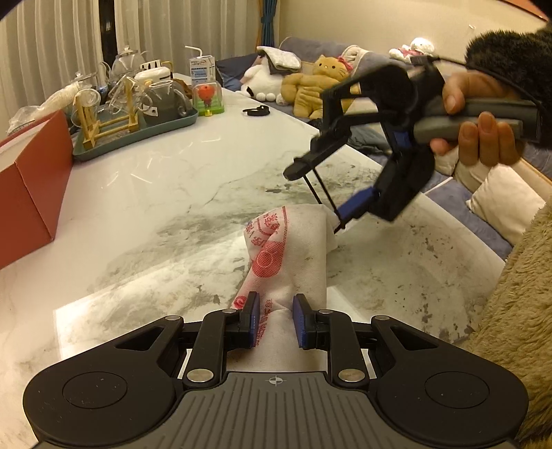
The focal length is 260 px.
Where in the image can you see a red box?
(28, 193)

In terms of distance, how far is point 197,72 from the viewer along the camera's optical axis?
522 mm

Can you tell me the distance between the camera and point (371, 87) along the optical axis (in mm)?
139

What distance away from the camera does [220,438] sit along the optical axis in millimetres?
40

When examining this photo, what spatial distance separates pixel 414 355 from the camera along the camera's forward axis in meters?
0.064

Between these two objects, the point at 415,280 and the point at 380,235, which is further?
the point at 380,235

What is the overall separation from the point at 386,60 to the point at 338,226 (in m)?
1.516

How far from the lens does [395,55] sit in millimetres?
1085

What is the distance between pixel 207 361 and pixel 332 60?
176.9 cm

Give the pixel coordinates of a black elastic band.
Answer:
(323, 195)

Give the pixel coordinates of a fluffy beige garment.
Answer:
(518, 311)

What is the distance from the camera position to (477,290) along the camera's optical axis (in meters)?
0.192

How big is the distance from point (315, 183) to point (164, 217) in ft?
0.568

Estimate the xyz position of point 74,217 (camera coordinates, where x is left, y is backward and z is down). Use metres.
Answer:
(0.244, -0.241, -0.024)

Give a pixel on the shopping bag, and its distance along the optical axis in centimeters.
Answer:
[290,256], 16.1 centimeters

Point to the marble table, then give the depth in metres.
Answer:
(166, 207), 0.257 metres

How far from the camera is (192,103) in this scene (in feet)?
1.488

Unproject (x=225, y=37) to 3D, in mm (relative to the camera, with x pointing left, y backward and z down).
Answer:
(458, -1791, -1816)

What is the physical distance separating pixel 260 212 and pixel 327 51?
1810 millimetres

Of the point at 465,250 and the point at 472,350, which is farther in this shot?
the point at 465,250

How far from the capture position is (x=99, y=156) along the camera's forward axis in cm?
35.0

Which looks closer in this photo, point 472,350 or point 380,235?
point 472,350
